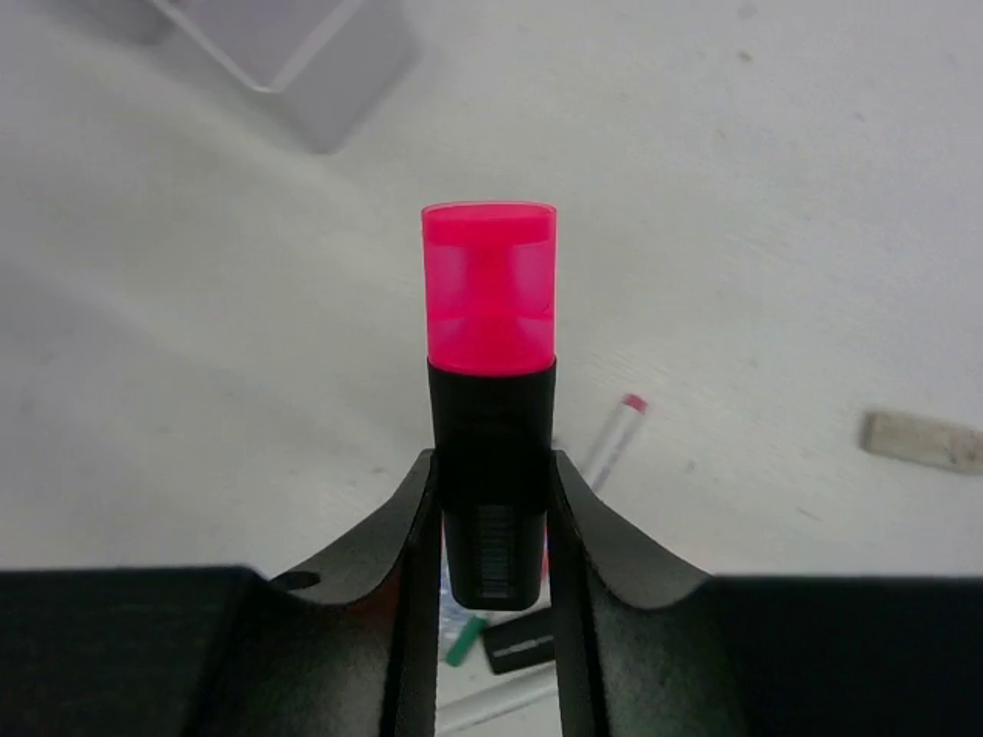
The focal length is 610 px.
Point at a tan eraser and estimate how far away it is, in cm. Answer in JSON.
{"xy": [899, 436], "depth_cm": 29.7}
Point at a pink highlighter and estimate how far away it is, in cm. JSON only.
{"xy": [489, 252], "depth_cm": 11.4}
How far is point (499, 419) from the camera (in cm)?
13.1
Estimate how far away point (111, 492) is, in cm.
35.9
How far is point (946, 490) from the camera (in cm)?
30.0
